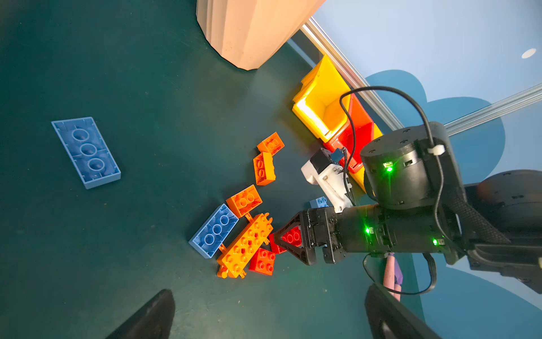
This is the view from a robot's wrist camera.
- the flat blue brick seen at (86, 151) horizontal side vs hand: left
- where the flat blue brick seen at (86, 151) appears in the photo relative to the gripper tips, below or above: above
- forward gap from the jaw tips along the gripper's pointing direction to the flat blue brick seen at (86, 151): 13.0 centimeters
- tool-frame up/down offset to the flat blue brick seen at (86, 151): up: 3.1 centimeters
